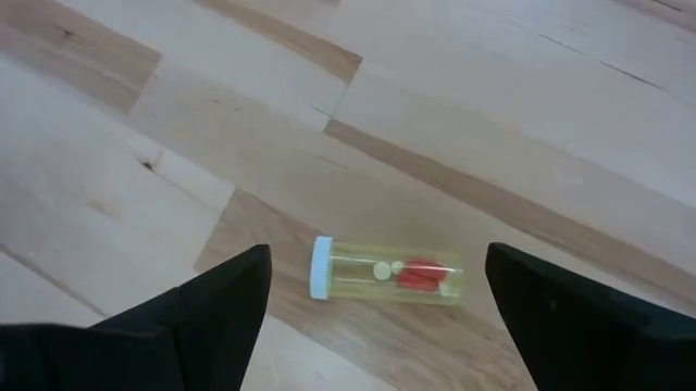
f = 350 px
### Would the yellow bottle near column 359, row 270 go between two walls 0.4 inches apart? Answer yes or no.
No

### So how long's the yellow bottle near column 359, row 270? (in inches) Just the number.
2.7

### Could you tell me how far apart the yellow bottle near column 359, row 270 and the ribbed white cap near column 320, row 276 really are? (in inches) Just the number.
0.9

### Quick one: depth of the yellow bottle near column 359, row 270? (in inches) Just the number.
6.5

